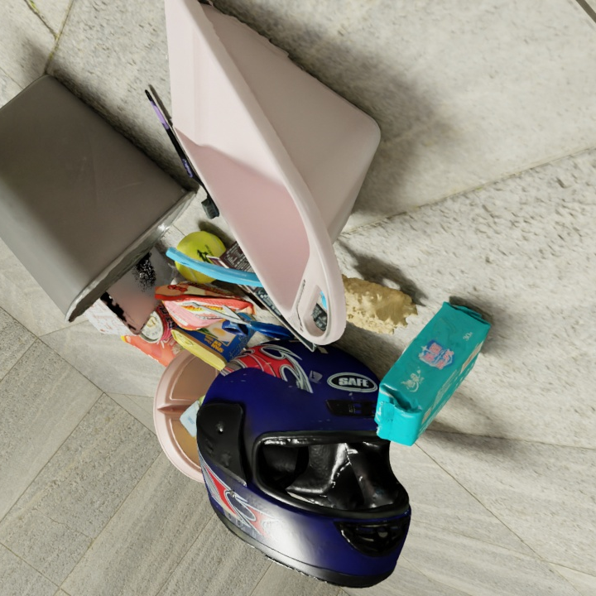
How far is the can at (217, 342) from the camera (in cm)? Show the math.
Edges: (171, 333), (253, 333)
Physical size across the line of sight ≈ 12.2 cm
Size in pixels = 253 − 171 = 82 px
Focal length ≈ 760 px
Depth = focal length × physical size / size in pixels = 760 × 12.2 / 82 = 113.1 cm
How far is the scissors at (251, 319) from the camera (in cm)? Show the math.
Edges: (202, 306), (293, 337)
Physical size across the line of sight ≈ 11.4 cm
Size in pixels = √((293 − 202)² + (337 − 306)²) = 96 px
Depth = focal length × physical size / size in pixels = 760 × 11.4 / 96 = 90.2 cm
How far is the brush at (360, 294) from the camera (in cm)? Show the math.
Edges: (168, 251), (406, 323)
Physical size across the line of sight ≈ 24.4 cm
Size in pixels = √((406 − 168)² + (323 − 251)²) = 249 px
Depth = focal length × physical size / size in pixels = 760 × 24.4 / 249 = 74.5 cm
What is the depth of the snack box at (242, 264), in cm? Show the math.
Edges: (209, 255), (316, 350)
Physical size across the line of sight ≈ 16.0 cm
Size in pixels = √((316 − 209)² + (350 − 255)²) = 143 px
Depth = focal length × physical size / size in pixels = 760 × 16.0 / 143 = 85.0 cm
